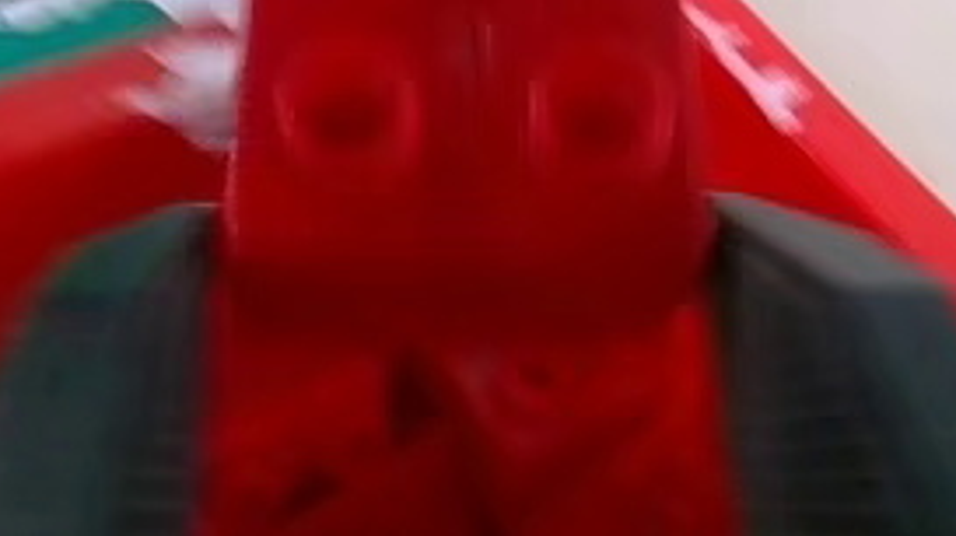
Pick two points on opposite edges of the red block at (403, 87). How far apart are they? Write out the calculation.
Actual size ≈ 3.1 cm
Edge pixels: (239, 93), (691, 79)
Apparent size = √((691 - 239)² + (93 - 79)²) = 452 px
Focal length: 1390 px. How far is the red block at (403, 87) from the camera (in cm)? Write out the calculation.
Depth = focal length × actual size / apparent size = 1390 × 3.1 / 452 = 9.5 cm
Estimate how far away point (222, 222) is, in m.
0.095
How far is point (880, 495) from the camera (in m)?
0.066
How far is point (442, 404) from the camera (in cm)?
16.8
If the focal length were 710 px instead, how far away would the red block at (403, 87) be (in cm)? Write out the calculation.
Depth = focal length × actual size / apparent size = 710 × 3.1 / 452 = 4.9 cm
